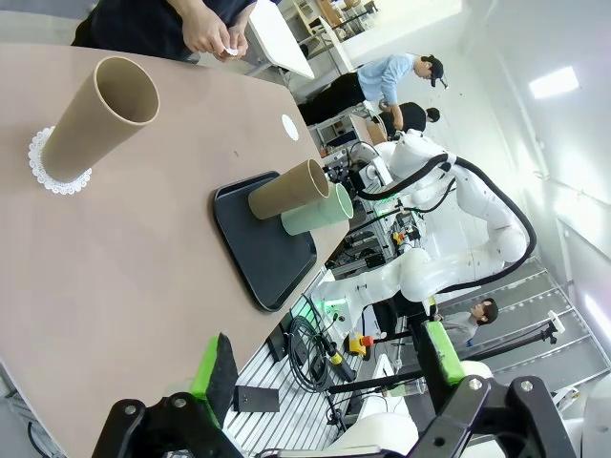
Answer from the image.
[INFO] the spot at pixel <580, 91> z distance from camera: 2.22 m
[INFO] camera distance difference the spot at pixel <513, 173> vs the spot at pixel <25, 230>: 4.06 m
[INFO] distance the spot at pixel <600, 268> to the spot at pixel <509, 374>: 1.56 m
